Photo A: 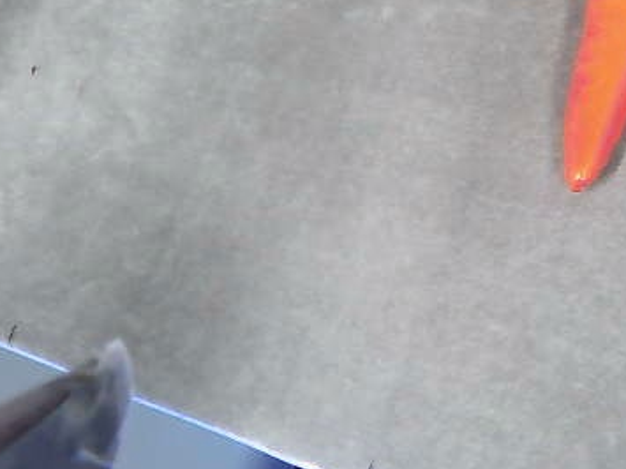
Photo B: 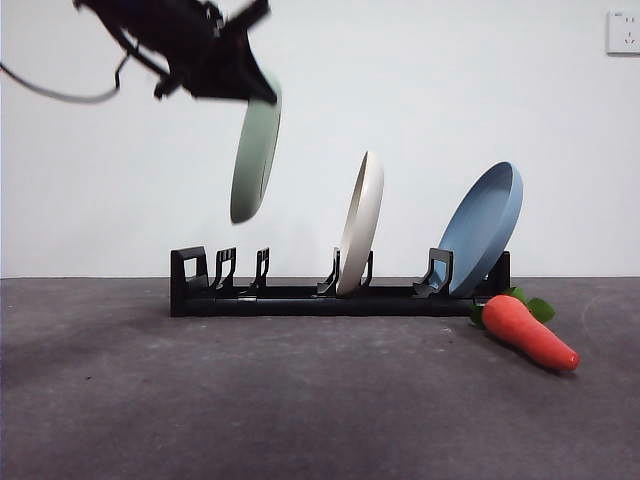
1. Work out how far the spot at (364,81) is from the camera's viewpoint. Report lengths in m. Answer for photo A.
0.390
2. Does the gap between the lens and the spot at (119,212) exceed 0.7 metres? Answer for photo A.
no
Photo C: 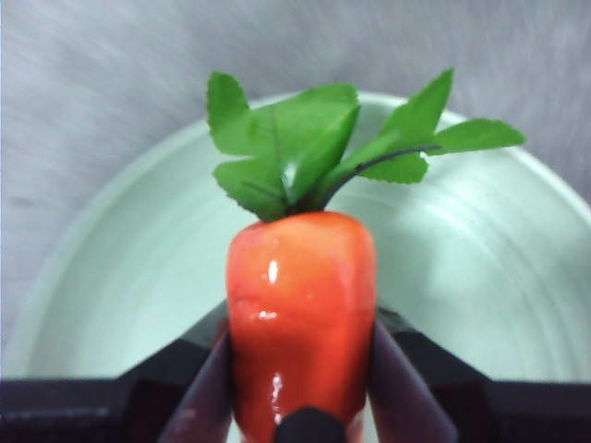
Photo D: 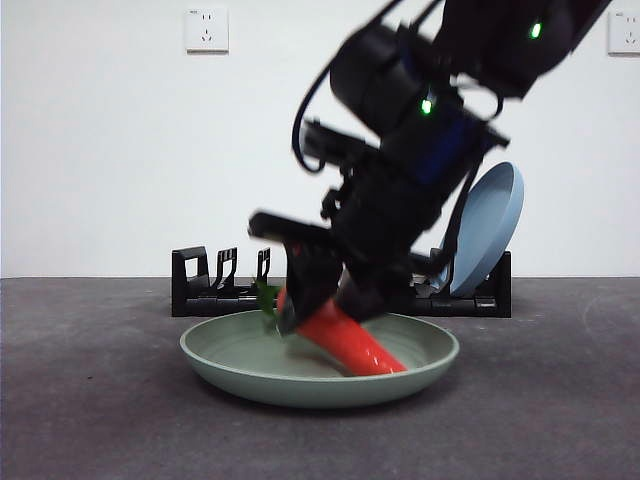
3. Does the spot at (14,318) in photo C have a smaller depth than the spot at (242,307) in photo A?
yes
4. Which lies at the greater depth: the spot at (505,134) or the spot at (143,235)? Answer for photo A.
spot at (143,235)
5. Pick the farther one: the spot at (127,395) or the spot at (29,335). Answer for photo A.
spot at (29,335)
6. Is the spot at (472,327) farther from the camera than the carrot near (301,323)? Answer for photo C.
yes
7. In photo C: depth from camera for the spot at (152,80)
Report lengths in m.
0.205
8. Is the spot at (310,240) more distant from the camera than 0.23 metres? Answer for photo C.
no
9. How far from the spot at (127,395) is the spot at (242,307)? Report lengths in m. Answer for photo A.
0.256
